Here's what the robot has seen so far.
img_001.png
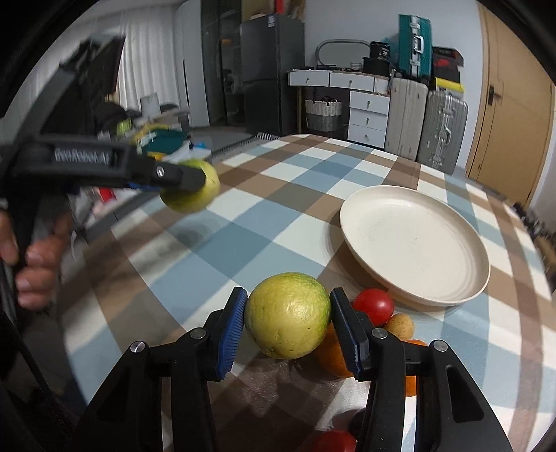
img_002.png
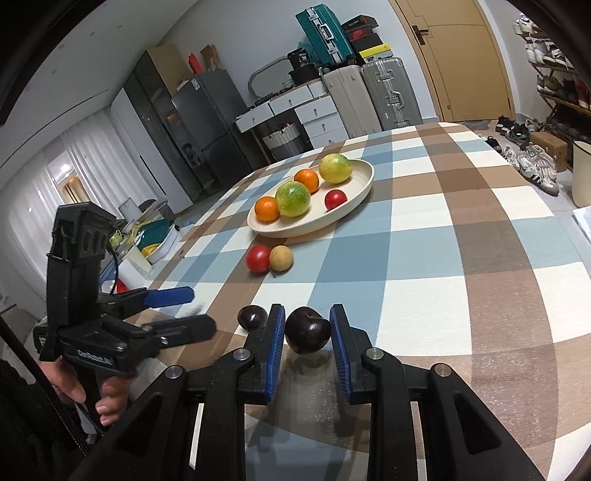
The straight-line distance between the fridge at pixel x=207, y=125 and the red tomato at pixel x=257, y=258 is 2.424 meters.
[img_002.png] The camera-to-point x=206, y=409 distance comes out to 0.050 meters.
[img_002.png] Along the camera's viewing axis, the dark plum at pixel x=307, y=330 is 0.111 meters out.
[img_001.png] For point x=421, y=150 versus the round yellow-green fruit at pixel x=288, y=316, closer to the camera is the round yellow-green fruit at pixel x=288, y=316.
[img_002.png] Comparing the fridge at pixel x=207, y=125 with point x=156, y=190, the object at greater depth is point x=156, y=190.
